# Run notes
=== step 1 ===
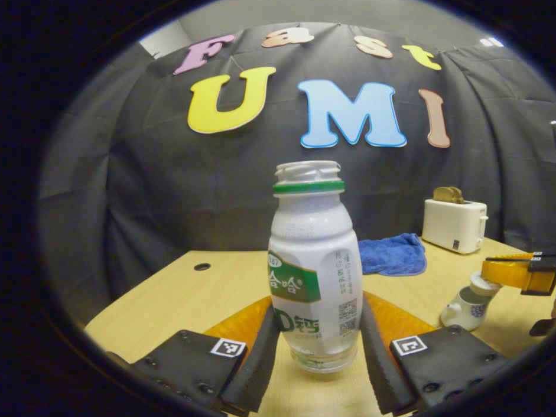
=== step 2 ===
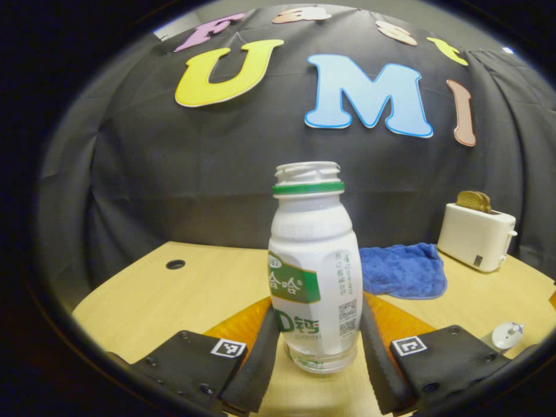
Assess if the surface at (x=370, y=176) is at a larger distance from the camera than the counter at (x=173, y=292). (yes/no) yes
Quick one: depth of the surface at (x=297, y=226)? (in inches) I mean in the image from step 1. In camera coordinates, the surface at (x=297, y=226) has a depth of 3.6 in.
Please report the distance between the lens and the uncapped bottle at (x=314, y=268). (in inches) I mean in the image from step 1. Relative to the camera, the uncapped bottle at (x=314, y=268) sits at a depth of 3.4 in.
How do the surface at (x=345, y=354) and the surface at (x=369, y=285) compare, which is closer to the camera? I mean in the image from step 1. Checking the surface at (x=345, y=354) against the surface at (x=369, y=285), the one with less depth is the surface at (x=345, y=354).
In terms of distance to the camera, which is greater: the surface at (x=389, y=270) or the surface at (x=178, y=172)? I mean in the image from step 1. Seen from the camera, of the surface at (x=389, y=270) and the surface at (x=178, y=172) the further one is the surface at (x=178, y=172).
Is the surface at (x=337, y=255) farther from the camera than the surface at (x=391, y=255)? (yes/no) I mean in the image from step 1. no
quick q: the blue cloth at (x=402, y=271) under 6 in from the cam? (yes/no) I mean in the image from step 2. no
